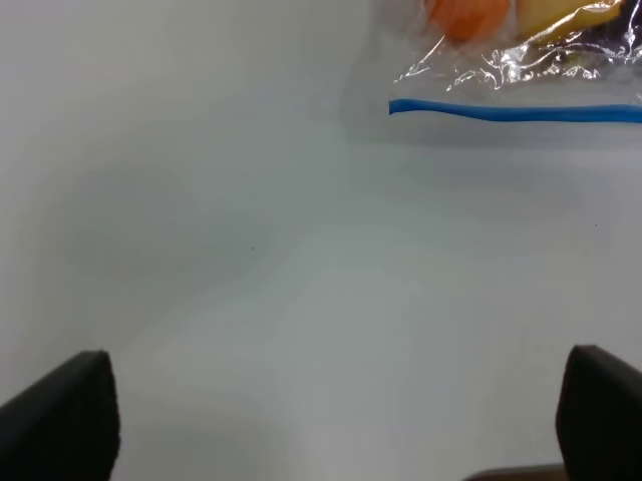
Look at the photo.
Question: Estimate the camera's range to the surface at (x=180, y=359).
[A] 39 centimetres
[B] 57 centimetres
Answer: A

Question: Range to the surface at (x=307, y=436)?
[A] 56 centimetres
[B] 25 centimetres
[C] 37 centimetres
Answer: C

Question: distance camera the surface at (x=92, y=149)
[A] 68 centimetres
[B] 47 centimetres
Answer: B

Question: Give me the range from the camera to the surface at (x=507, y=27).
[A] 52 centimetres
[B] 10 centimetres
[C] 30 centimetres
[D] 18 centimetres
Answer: A

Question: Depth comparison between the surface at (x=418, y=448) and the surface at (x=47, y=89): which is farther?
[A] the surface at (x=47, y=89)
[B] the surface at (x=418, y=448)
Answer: A

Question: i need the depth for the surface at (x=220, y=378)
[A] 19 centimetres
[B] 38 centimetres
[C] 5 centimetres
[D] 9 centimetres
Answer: B

